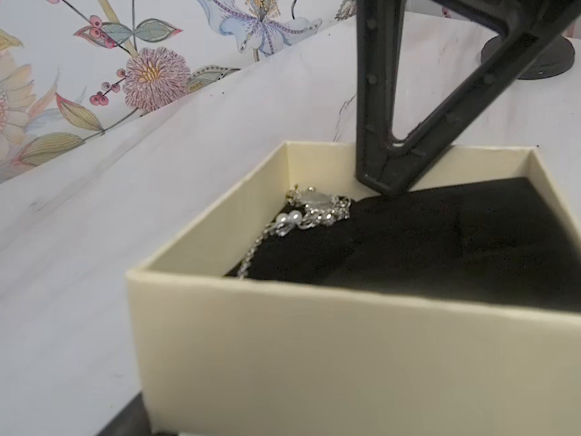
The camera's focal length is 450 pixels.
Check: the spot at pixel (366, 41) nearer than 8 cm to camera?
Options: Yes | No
No
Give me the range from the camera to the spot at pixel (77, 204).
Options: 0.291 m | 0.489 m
0.489 m
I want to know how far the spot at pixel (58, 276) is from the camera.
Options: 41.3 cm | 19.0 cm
41.3 cm
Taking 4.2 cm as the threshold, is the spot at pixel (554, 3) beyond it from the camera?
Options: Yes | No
Yes
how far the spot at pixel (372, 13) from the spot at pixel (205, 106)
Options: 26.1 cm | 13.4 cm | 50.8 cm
50.8 cm
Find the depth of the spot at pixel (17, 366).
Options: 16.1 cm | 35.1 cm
35.1 cm
